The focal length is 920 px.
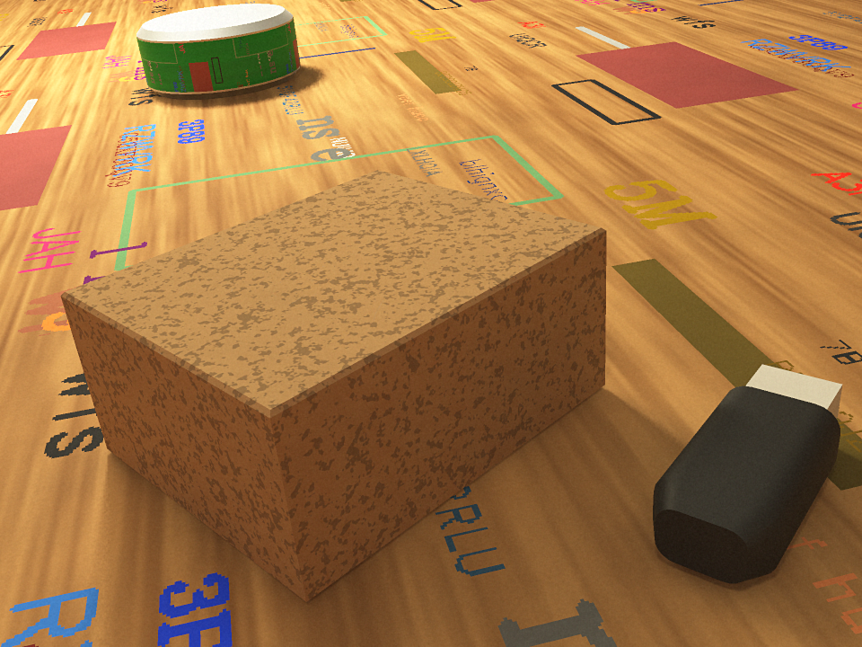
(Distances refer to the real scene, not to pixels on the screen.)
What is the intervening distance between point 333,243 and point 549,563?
79 mm

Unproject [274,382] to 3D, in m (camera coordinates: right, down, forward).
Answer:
(-0.025, 0.009, 0.146)

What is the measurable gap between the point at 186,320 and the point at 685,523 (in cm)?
9.4

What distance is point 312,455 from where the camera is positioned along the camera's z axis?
0.483ft

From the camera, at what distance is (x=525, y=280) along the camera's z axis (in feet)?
0.574

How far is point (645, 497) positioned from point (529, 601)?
0.035 m

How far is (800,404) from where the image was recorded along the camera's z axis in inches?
6.68

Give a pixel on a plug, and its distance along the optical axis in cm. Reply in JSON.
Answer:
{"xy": [749, 476], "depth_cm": 15.3}

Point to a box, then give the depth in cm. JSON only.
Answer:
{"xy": [342, 362], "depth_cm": 15.0}

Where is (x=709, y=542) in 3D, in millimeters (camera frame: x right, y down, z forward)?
(45, 35, 149)

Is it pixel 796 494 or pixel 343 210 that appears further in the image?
pixel 343 210

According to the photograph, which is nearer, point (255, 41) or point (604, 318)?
point (604, 318)

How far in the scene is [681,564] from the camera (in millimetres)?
155

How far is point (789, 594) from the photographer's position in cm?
15.0

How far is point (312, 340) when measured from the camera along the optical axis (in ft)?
0.516

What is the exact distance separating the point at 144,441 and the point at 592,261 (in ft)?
0.321

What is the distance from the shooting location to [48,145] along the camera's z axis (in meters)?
0.429

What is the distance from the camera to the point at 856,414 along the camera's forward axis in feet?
0.629

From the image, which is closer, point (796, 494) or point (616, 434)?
point (796, 494)
